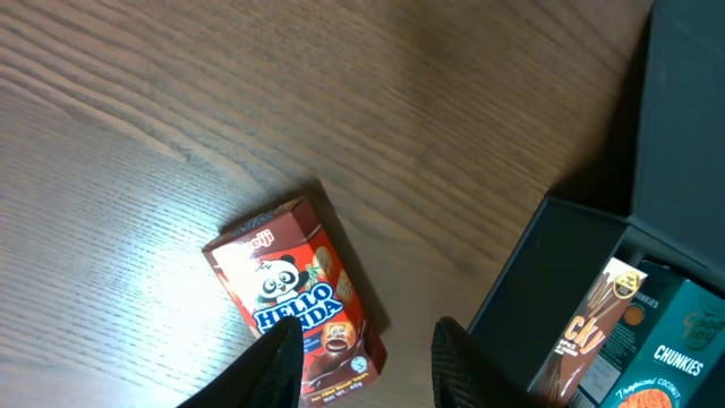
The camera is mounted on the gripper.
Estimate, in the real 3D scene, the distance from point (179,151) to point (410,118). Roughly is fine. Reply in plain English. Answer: 165 mm or so.
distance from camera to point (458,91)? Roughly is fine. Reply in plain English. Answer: Looks like 273 mm.
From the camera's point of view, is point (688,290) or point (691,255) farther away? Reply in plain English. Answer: The more distant is point (688,290).
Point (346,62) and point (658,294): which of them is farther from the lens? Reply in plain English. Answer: Point (658,294) is the farther one.
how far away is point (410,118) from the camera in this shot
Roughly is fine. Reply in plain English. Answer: Roughly 272 mm.
